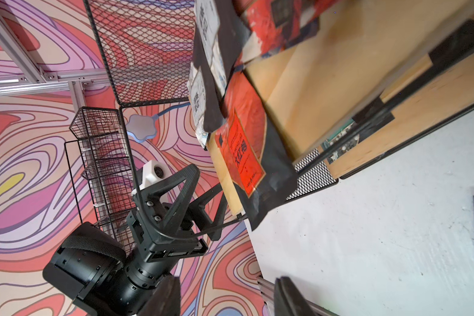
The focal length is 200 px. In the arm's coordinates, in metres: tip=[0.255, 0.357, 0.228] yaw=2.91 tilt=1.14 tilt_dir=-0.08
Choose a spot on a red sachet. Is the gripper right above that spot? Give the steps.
Red sachet: at (246, 161)
Where the gripper would land: (468, 172)
Error right in the picture ≈ -0.067 m
Error up in the picture ≈ 0.018 m
Picture right, in the arm's axes = (cos(yaw), sin(yaw)) = (cos(2.91), sin(2.91)) = (-0.973, 0.230)
Picture up, in the arm's axes = (-sin(yaw), cos(yaw)) = (-0.230, -0.973)
Move = error right × picture right + error up × picture up = -0.067 × (-0.973, 0.230) + 0.018 × (-0.230, -0.973) = (0.061, -0.033) m
Goal = tip + move = (0.255, 0.357) + (0.061, -0.033) = (0.316, 0.324) m
Length of the move = √(0.061² + (-0.033)²) = 0.069 m
Lined up (within 0.02 m)? 0.069 ≥ 0.02, so no
